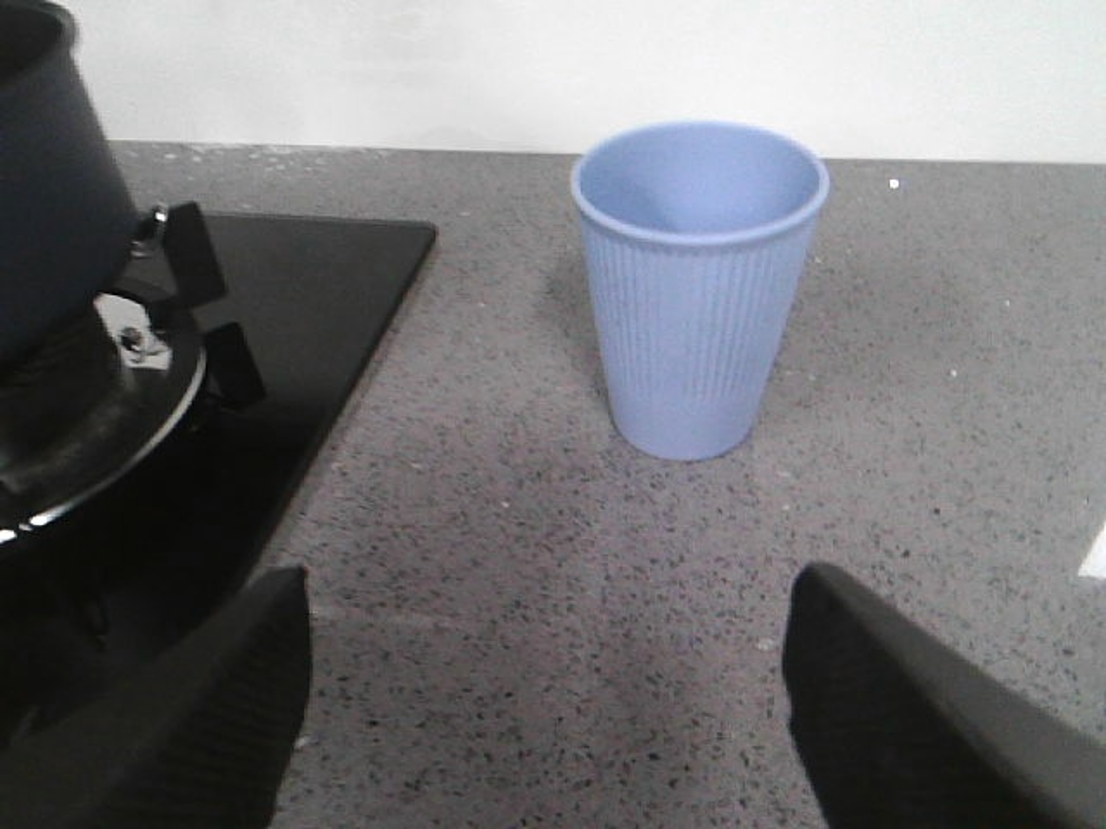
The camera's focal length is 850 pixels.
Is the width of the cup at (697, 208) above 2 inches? yes
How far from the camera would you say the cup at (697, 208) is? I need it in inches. approx. 12.5 inches
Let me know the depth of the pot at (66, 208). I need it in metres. approx. 0.291 metres
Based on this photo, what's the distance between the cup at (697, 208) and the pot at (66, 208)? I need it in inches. approx. 8.7 inches
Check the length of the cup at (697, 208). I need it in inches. approx. 4.7 inches
